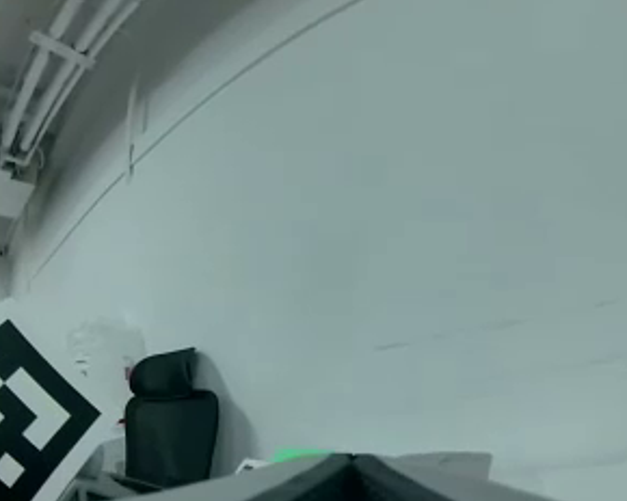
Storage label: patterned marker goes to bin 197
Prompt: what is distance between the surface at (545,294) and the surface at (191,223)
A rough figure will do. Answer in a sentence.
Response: The distance separating the surface at (545,294) and the surface at (191,223) is roughly 1162 mm.

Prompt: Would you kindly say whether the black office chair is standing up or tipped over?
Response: Standing up

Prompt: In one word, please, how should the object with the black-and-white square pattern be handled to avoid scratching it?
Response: Gently

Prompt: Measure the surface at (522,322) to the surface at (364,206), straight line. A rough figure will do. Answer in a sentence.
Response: Going straight from the surface at (522,322) to the surface at (364,206) covers 459 mm.

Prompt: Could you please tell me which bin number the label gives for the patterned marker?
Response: The label says the patterned marker goes to bin 197.

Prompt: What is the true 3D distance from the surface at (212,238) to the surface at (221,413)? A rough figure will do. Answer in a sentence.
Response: The 3D distance between the surface at (212,238) and the surface at (221,413) comes to 592 mm.

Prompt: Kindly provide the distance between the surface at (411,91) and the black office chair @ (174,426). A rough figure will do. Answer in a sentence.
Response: The surface at (411,91) and the black office chair @ (174,426) are 1216 mm apart.

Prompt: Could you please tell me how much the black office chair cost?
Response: I'm sorry, but the price of the chair can't be told from this photo.

